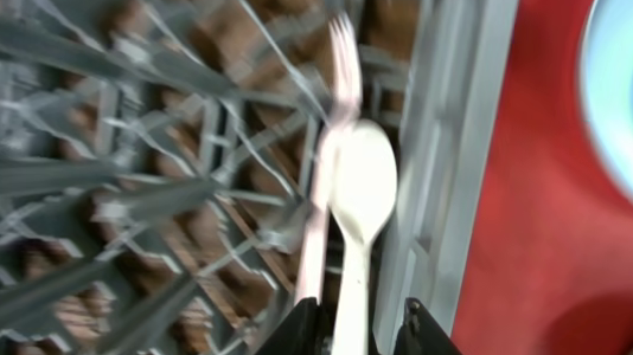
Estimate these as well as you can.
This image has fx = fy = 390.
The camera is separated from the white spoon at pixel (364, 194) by 183mm.
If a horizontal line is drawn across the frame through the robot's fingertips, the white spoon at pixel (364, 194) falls above it.
